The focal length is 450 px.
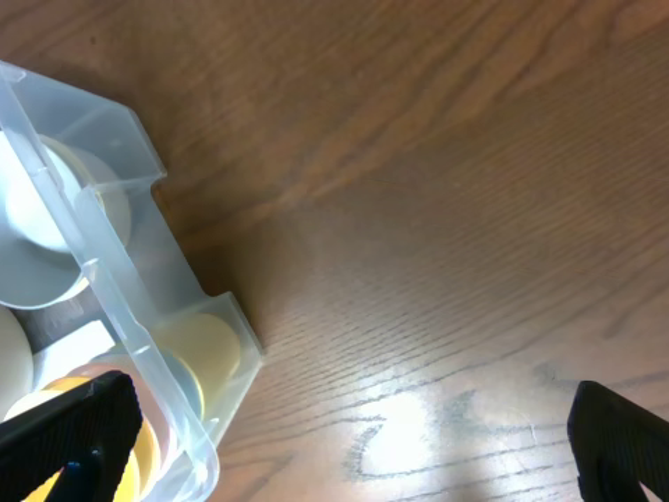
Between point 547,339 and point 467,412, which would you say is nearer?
point 547,339

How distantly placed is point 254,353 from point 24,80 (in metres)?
0.225

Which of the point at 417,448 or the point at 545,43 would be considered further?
the point at 417,448

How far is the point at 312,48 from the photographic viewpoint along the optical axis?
1.028ft

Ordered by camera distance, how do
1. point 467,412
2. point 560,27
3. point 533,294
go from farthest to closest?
point 467,412
point 533,294
point 560,27

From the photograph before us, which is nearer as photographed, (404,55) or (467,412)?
(404,55)

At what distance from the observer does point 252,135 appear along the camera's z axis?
334 millimetres

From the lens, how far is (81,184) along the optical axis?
230mm

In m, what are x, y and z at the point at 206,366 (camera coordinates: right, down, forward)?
(-0.075, 0.068, 0.269)

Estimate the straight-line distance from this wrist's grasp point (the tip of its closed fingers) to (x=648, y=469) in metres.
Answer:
0.053

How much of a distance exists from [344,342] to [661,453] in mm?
291

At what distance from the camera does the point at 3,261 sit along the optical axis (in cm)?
33.8

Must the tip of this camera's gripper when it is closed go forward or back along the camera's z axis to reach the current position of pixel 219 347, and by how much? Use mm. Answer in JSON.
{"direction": "forward", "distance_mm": 201}

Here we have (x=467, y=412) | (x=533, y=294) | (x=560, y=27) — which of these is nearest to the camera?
(x=560, y=27)

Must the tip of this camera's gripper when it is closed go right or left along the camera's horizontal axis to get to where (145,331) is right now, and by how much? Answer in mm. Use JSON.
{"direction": "left", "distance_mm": 96}

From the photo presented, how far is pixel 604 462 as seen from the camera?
0.080 meters

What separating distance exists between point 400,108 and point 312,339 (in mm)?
184

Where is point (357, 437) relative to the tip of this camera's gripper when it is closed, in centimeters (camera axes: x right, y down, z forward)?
(1.6, 11.5, 26.7)

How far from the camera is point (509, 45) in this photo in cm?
28.7

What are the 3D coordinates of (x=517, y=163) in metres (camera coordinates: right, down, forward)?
(0.123, -0.058, 0.299)

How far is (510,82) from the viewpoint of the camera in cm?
29.1

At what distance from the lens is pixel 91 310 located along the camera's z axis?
388 mm

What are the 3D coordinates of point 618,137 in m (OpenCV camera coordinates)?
(0.183, -0.073, 0.284)

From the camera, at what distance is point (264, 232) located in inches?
13.62

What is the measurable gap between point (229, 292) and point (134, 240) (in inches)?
3.15

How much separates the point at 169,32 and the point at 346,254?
0.208 meters

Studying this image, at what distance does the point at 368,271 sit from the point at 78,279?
20.1 cm
